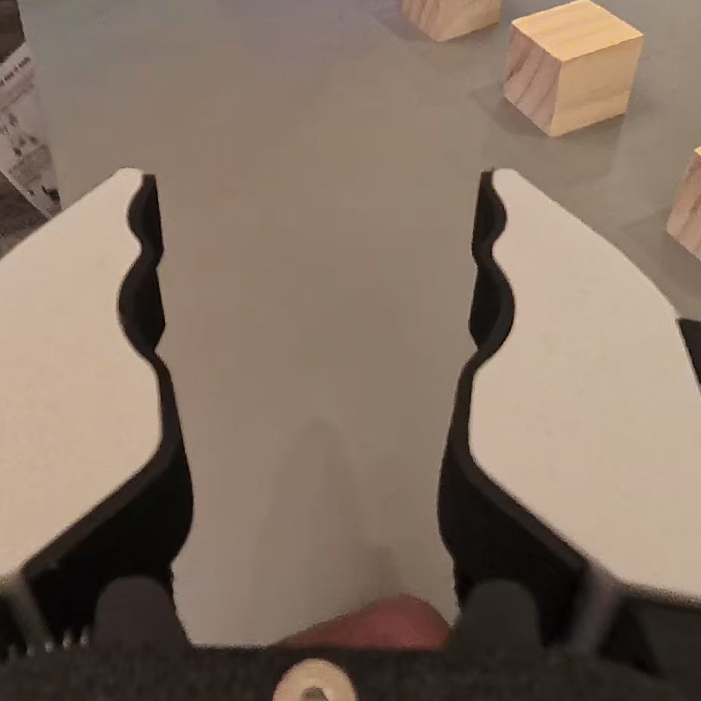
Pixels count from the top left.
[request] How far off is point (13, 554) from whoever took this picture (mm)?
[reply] From where the picture was taken, point (13, 554) is about 66 mm away.
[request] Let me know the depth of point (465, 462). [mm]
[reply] The range from the camera to point (465, 462) is 76 mm.
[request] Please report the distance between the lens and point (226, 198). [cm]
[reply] The z-distance from the camera to point (226, 198) is 29.0 cm.
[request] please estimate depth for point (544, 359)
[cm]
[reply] Looking through the camera, point (544, 359) is about 8.6 cm away.
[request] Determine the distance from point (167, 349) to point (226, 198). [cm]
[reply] Between point (167, 349) and point (226, 198), the distance is 7.9 cm.
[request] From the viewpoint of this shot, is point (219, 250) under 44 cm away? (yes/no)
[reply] yes
